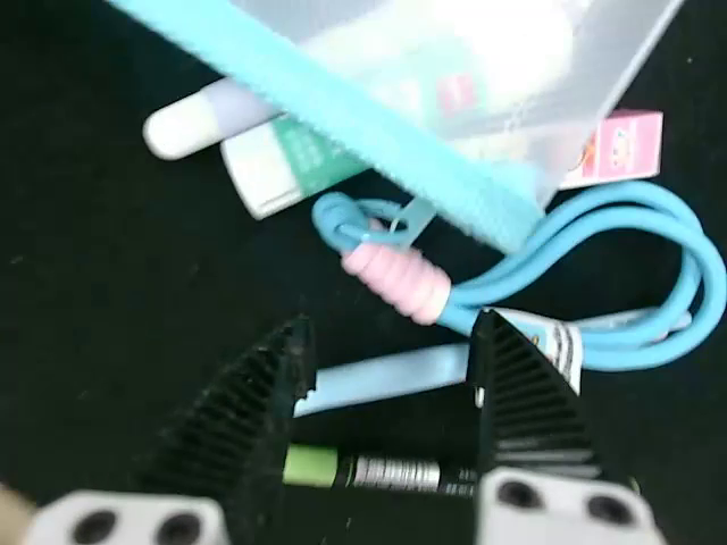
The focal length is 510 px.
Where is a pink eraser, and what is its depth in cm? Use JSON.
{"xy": [619, 149], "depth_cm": 13.3}
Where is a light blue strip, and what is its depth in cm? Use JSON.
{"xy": [381, 378], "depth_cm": 16.2}
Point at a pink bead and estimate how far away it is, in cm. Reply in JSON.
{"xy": [398, 283], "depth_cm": 13.9}
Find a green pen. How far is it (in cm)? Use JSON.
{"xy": [364, 468], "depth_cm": 16.6}
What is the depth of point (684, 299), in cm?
15.0
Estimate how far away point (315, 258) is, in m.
0.149
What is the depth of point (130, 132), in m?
0.131
